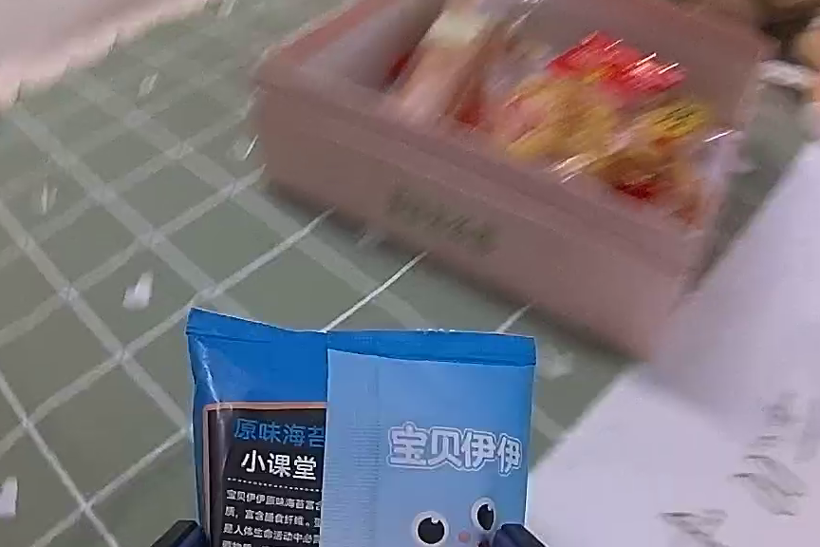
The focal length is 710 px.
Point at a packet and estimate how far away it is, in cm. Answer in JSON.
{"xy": [363, 467], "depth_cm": 13.3}
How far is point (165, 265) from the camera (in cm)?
32.1
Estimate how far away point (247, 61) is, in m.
0.425
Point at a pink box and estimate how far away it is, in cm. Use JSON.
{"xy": [594, 257], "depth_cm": 25.4}
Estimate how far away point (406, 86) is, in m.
0.337
